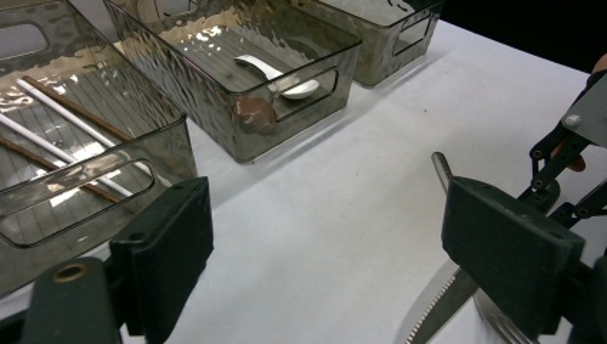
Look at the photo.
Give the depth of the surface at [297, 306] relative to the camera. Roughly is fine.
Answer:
20 cm.
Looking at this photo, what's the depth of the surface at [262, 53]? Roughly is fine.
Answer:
42 cm.
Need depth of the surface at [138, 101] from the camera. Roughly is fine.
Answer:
29 cm.
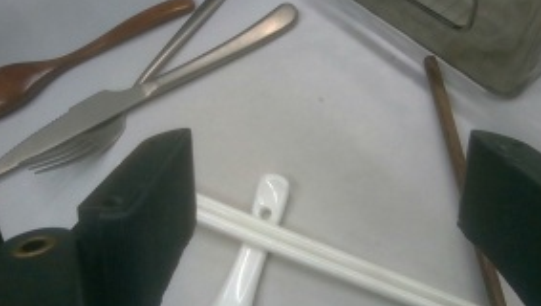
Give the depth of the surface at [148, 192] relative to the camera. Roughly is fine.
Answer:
7 cm.
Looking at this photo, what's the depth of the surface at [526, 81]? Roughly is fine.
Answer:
21 cm.
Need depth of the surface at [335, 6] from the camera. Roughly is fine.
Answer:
28 cm.
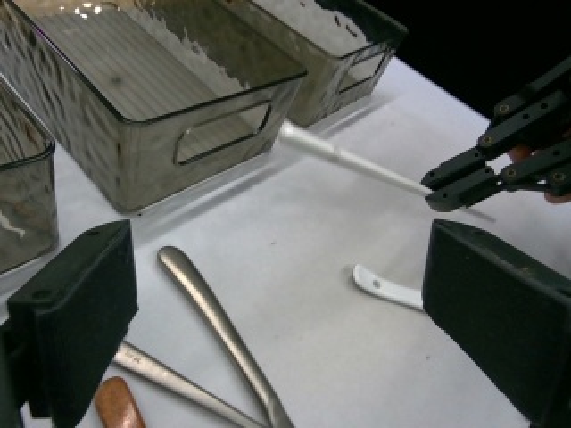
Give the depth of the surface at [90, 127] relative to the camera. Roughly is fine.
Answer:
22 cm.
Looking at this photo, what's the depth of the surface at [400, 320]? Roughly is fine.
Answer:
27 cm.
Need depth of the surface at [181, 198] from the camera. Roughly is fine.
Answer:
27 cm.
